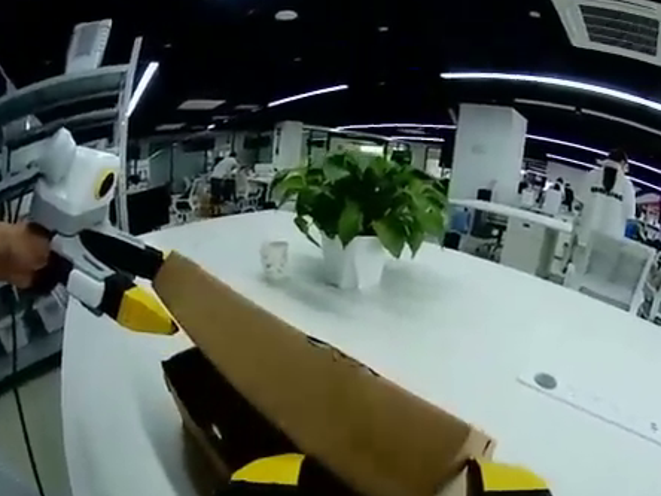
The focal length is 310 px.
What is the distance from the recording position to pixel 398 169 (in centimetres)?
62.3

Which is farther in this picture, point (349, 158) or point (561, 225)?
point (561, 225)

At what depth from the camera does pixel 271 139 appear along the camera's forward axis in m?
6.711

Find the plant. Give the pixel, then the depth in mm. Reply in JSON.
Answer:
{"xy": [359, 210], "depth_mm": 579}

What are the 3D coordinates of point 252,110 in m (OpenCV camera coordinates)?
(-1.806, -3.076, 6.393)

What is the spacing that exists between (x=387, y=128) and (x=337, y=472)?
22.116 feet

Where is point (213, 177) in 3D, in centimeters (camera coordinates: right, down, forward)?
(-218.8, -136.2, 550.7)

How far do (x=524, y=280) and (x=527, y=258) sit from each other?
2.328 metres

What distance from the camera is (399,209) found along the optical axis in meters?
0.630

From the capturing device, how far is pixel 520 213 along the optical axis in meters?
2.871

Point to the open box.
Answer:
[218,404]

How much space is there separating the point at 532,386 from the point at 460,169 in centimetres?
545.4

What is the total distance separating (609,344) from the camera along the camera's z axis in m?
0.451

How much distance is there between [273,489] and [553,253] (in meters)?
3.683

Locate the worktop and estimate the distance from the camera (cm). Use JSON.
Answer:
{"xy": [612, 447], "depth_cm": 21.1}

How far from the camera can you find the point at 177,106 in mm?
5445

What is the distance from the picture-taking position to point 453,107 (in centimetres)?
524.1

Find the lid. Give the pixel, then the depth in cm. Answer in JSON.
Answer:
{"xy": [314, 388], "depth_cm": 11.6}

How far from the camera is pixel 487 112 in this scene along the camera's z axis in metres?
4.721

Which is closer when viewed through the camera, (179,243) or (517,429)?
(517,429)

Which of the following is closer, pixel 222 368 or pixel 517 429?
pixel 222 368
